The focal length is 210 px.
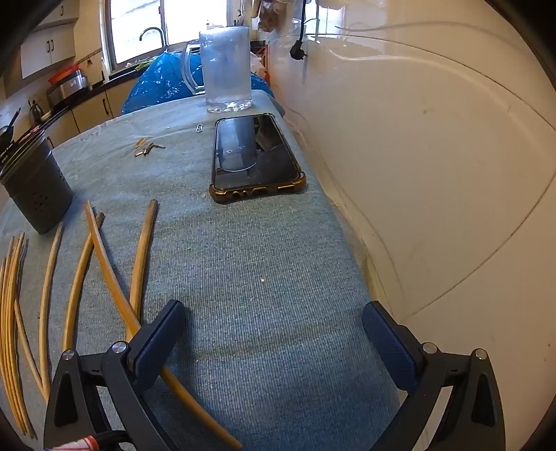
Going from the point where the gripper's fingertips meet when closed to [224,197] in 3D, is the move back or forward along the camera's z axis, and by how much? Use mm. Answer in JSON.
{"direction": "forward", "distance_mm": 23}

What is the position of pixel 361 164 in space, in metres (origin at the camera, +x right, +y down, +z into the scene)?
(0.136, -0.117, 0.301)

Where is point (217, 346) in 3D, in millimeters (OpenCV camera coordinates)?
(-28, 53, 93)

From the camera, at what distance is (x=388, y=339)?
74 millimetres

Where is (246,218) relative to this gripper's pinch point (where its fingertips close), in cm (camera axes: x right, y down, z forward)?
(-2.0, -5.1, 1.5)

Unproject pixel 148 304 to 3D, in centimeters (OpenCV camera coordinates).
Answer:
(-7.3, 3.8, 10.4)

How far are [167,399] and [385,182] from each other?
12.14 inches

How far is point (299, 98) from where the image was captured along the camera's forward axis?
524 millimetres

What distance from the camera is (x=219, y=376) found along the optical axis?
0.275 feet

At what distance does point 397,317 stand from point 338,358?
0.211 metres

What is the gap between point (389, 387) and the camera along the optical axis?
78 millimetres

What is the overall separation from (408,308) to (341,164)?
0.275 metres

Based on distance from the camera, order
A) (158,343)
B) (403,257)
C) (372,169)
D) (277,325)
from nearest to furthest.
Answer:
(158,343)
(277,325)
(403,257)
(372,169)

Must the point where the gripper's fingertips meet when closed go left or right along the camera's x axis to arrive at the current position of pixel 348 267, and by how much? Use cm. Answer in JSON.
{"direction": "right", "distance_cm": 4.4}

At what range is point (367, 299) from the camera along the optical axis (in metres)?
0.110

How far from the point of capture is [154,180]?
6.77 inches

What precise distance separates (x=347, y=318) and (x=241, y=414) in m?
0.073

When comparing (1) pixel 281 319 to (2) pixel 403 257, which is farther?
(2) pixel 403 257

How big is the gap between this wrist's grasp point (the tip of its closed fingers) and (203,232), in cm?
6.4

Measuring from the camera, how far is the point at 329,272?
12.1 centimetres

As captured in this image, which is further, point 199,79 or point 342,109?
point 199,79

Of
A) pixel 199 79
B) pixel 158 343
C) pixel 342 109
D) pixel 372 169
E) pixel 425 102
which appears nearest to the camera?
pixel 158 343

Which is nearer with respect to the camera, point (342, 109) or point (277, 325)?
point (277, 325)

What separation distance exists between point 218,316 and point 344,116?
365 mm

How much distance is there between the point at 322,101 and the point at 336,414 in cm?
49.8

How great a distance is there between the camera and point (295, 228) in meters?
0.140

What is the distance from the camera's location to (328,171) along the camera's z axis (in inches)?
16.99
